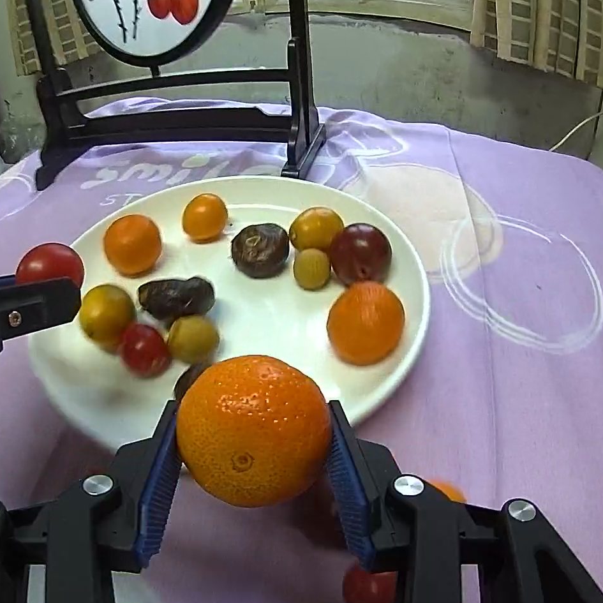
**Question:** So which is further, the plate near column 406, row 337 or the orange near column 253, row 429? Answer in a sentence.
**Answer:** In terms of distance to the camera, between the plate near column 406, row 337 and the orange near column 253, row 429 the larger belongs to the plate.

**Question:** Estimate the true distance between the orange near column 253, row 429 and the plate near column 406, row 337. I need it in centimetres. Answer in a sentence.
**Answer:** Taking depth into account, the orange near column 253, row 429 and the plate near column 406, row 337 are 13.5 cm apart.

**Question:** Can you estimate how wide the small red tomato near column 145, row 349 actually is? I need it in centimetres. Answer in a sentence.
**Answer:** The estimated width of the small red tomato near column 145, row 349 is 3.2 cm.

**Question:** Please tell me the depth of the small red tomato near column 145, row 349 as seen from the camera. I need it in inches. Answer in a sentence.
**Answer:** The camera sees the small red tomato near column 145, row 349 at a depth of 8.3 in.

